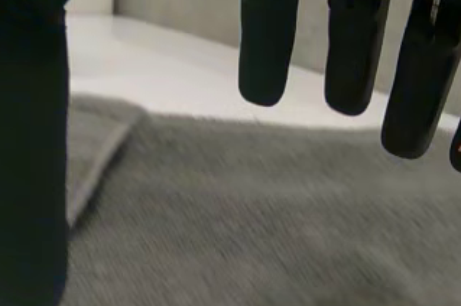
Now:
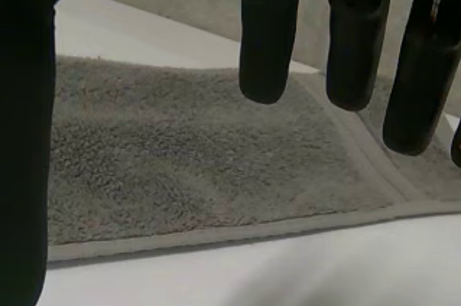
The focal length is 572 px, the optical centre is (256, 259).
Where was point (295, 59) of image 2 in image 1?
hidden
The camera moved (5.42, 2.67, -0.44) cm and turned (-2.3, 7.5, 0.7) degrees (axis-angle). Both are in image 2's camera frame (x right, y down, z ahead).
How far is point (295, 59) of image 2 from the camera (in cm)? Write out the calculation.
Match in image 1: hidden, so can't triangulate
Depth by eye ≈ 68.6 cm
